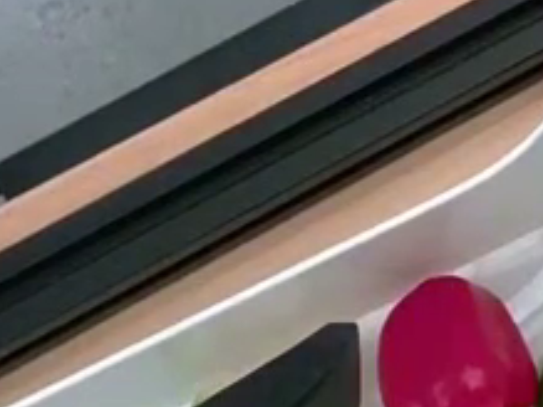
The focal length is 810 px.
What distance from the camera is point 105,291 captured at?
0.19 meters

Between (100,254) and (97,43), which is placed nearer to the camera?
(100,254)

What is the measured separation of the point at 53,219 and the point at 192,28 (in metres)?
0.84

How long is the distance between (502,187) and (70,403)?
0.283ft

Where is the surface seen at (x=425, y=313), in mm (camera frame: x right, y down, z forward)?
(32, 23, 166)

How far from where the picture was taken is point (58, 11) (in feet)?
3.47

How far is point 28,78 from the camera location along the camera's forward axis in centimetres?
104.4

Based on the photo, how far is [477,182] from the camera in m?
0.14

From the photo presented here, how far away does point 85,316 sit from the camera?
0.19m

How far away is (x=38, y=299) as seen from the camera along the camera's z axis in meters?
0.19

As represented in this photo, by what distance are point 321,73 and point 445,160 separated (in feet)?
0.12

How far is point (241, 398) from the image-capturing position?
0.271 ft

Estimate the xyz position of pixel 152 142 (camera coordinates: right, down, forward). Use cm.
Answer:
(-2.6, -1.4, 19.9)

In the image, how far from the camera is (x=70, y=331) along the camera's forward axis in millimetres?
195

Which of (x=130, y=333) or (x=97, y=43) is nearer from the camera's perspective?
(x=130, y=333)

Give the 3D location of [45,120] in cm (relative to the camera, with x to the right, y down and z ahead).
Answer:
(-25.4, -9.7, 102.6)

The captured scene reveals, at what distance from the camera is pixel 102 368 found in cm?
14.4

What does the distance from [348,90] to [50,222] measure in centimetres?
7.2

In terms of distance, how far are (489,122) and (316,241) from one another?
0.05 meters

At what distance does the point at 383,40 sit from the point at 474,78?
23 mm
